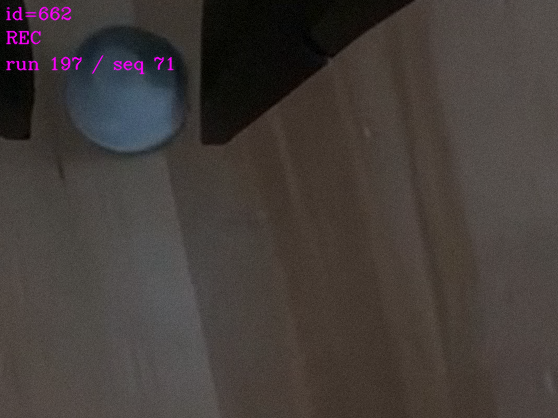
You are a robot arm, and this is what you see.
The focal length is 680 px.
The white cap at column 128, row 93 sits 3.9 inches from the camera.
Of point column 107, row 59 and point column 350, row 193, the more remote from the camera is point column 350, row 193.
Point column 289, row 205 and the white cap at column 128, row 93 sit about 1.7 inches from each other.
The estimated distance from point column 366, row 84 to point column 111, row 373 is 2.9 inches.
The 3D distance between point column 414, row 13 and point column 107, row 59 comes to 2.4 inches.
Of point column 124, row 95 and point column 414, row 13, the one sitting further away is point column 414, row 13.
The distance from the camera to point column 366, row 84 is 5.2 inches.
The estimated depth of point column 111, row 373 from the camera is 5.0 inches.
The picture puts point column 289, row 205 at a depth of 5.1 inches.
